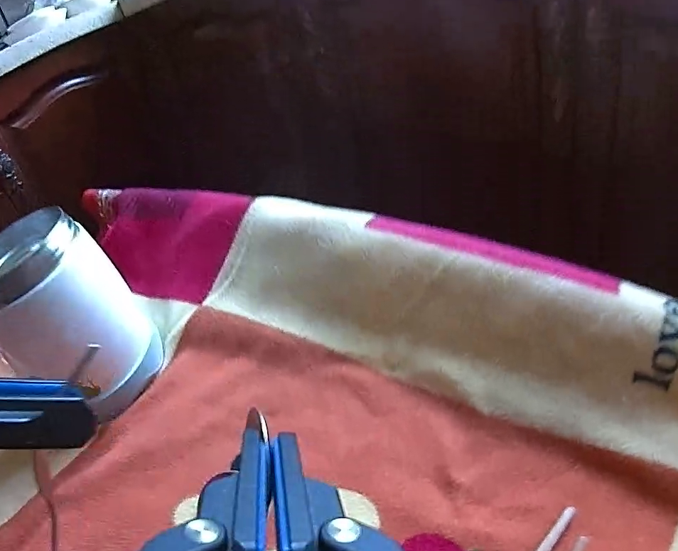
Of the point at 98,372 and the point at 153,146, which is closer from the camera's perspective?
the point at 98,372

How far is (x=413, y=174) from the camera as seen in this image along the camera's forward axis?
67.7cm

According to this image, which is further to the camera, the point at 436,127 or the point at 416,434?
the point at 436,127

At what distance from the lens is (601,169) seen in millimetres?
496

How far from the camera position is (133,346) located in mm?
262

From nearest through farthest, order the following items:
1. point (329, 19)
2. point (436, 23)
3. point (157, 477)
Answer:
point (157, 477), point (436, 23), point (329, 19)

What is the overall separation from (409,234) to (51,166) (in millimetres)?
748

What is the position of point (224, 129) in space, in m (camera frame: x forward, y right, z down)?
(0.818, -0.216, -0.296)

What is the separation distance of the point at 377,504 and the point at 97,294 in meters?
0.20

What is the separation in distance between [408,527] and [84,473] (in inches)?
7.91

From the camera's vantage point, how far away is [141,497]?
0.680ft

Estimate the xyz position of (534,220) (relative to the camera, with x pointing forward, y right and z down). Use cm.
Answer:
(60.0, 29.3, -8.7)

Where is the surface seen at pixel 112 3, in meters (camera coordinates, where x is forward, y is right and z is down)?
(0.686, -0.426, -0.589)

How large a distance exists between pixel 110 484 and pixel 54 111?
29.65 inches

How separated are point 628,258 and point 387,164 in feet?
1.32

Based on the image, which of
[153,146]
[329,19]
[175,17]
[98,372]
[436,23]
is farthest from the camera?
[153,146]

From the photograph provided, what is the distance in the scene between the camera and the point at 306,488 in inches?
3.60

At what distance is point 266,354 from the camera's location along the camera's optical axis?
0.28 meters

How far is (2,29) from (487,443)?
4.675ft

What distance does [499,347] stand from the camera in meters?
0.23

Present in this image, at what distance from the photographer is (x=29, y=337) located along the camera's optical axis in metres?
0.20

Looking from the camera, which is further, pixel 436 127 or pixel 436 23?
pixel 436 127

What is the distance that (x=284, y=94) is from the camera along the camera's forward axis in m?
0.70
